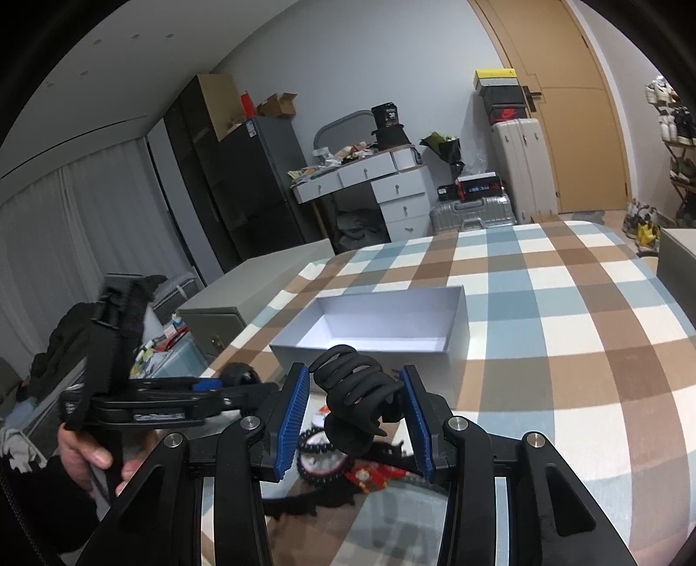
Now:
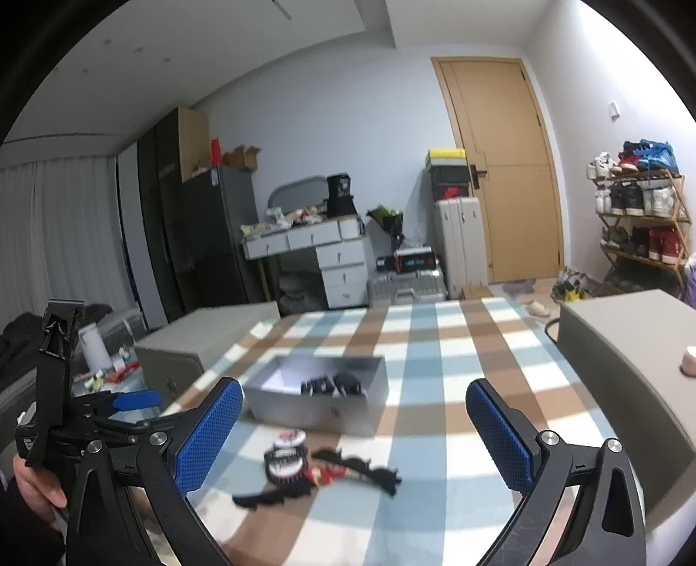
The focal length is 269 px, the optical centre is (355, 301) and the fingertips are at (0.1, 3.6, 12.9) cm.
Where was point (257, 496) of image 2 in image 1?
[281, 500]
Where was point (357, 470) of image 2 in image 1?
[426, 474]
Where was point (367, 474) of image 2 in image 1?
[439, 481]
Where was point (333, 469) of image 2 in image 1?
[389, 470]
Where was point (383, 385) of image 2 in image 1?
[464, 330]
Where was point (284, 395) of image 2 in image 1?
[333, 350]
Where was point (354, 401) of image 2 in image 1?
[429, 354]
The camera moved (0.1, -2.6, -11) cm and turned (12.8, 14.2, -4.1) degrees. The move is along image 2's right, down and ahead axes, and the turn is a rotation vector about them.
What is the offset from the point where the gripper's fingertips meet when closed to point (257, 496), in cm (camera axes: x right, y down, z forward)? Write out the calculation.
Match in image 1: (281, 500)
Lens distortion: large, but it has little effect on this depth
Without the rotation = (281, 500) rotated by (-12.8, -14.2, 4.1) degrees = (148, 642)
Parallax in y = 642 - 496 = 146 px
Pixels from centre = 642 - 301 = 341 px
Depth = (focal length * move down - pixels from centre * move ahead) / parallax = (269 * (-2.6) - 341 * (-11)) / 146 = (-699.4 - (-3751)) / 146 = 3051.6 / 146 = 20.9 cm
Right of the camera ≈ -10.1 cm
Down from the camera ≈ 20.0 cm
From the fingertips = (right, down, depth) - fingertips = (-10.1, 20.0, 20.9) - (0.1, 3.6, 12.9) = (-10.2, 16.4, 8.0) cm
Would the fingertips close on that exact spot? no
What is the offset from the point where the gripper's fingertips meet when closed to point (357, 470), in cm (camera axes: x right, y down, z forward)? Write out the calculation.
Match in image 1: (426, 474)
Lens distortion: large, but it has little effect on this depth
Without the rotation = (426, 474) rotated by (-12.8, -14.2, 4.1) degrees = (348, 570)
Parallax in y = 570 - 470 = 100 px
Pixels from centre = 570 - 301 = 269 px
Depth = (focal length * move down - pixels from centre * move ahead) / parallax = (269 * (-2.6) - 269 * (-11)) / 100 = (-699.4 - (-2959)) / 100 = 2259.6 / 100 = 22.6 cm
Right of the camera ≈ 0.2 cm
Down from the camera ≈ 16.5 cm
From the fingertips = (right, down, depth) - fingertips = (0.2, 16.5, 22.6) - (0.1, 3.6, 12.9) = (0.1, 12.9, 9.7) cm
Would the fingertips close on that exact spot? no
